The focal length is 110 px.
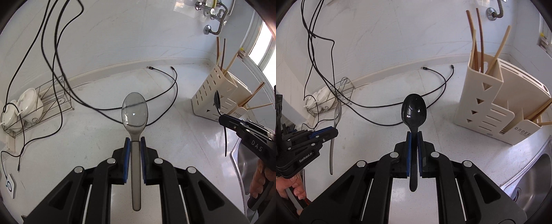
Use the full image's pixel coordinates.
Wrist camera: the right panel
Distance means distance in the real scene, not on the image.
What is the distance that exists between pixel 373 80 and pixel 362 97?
9.2 centimetres

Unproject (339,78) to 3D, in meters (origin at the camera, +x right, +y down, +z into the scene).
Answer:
(-0.333, -0.138, 0.382)

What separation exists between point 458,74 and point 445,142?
260mm

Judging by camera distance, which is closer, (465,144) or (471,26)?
(471,26)

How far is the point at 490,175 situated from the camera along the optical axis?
0.541 ft

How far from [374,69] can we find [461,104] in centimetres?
35.8

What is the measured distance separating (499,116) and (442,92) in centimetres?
19.6

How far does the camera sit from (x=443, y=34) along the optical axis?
1.006 feet

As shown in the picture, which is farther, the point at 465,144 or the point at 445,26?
the point at 445,26

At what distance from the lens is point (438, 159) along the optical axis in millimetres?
73

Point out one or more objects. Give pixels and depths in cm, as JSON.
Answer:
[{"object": "black spoon", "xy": [413, 110], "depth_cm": 13.1}]

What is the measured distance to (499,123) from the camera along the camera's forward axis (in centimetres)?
16.1

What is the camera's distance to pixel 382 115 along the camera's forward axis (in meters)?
0.319

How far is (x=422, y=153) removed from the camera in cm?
8.4

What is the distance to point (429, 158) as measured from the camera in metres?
0.078

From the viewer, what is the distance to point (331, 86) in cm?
39.4

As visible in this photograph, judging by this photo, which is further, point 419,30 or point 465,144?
point 419,30

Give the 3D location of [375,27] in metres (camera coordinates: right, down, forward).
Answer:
(-0.123, -0.266, 0.256)
